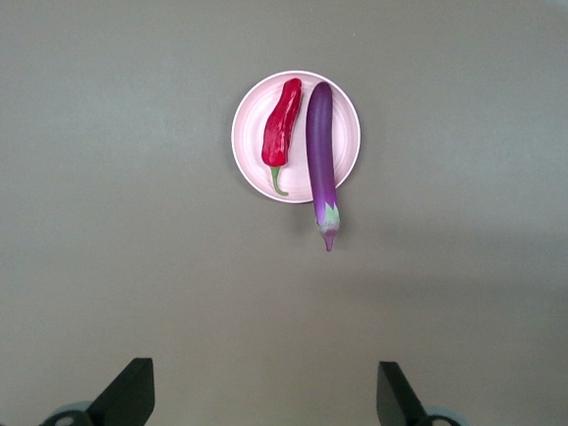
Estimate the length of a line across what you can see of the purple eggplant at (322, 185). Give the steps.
Physical size: about 24.6 cm
Opposite edges: (317, 85), (326, 249)
Apparent size = sqrt((326 - 317)^2 + (249 - 85)^2) = 164 px
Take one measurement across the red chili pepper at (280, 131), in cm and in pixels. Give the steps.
Physical size: about 15.3 cm
Opposite edges: (273, 182), (287, 81)
Apparent size = sqrt((287 - 273)^2 + (182 - 81)^2) = 102 px
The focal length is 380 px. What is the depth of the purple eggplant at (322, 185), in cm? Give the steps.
Depth = focal length * physical size / apparent size = 380 * 24.6 / 164 = 57.0 cm
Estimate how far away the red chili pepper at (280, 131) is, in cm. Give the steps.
Depth = focal length * physical size / apparent size = 380 * 15.3 / 102 = 57.0 cm
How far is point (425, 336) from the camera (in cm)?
67.7
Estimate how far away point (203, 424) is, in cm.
70.0
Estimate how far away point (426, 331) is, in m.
0.675
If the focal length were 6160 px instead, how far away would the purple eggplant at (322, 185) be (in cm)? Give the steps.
Depth = focal length * physical size / apparent size = 6160 * 24.6 / 164 = 924.0 cm
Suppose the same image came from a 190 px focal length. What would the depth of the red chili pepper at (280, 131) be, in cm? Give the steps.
Depth = focal length * physical size / apparent size = 190 * 15.3 / 102 = 28.5 cm
